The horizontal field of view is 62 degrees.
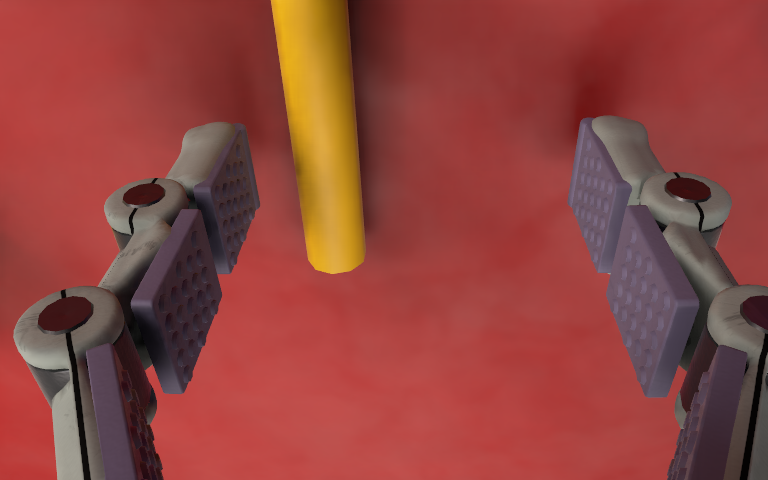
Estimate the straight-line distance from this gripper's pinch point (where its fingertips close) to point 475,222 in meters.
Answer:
0.043

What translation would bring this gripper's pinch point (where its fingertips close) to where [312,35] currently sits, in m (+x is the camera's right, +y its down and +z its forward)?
(-0.021, -0.032, -0.008)

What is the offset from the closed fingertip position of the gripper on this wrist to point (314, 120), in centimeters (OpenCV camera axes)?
(-2.1, -1.6, 0.3)

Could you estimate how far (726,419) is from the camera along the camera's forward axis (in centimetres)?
7.7

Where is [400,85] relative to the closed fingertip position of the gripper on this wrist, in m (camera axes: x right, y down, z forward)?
(-0.002, -0.027, 0.015)

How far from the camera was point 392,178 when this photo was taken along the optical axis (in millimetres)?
170

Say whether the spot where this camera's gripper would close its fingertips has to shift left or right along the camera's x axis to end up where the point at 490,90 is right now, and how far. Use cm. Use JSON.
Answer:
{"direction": "right", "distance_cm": 2.0}

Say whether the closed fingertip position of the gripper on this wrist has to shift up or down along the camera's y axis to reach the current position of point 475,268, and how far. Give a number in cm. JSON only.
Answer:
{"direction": "down", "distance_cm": 1.9}

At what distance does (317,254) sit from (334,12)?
2.46 inches

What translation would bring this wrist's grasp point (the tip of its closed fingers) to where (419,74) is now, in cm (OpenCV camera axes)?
(0.3, -2.9, 1.3)

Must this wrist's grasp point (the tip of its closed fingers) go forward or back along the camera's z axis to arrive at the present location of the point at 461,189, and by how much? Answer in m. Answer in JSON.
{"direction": "forward", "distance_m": 0.032}

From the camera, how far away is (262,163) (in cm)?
16.8

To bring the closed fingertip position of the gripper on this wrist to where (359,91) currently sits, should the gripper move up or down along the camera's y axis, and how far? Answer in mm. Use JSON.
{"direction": "up", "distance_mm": 26}

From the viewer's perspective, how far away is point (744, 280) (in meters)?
0.186

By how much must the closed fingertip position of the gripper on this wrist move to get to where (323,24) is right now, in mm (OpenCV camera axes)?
(-18, -34, -9)

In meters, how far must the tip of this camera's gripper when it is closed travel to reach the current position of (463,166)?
0.032

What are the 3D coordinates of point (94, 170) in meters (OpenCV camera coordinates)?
(-0.078, -0.019, 0.172)

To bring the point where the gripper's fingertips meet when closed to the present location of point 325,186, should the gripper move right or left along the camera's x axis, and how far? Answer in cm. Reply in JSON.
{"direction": "left", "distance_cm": 2.0}

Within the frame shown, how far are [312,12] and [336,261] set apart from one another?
64mm
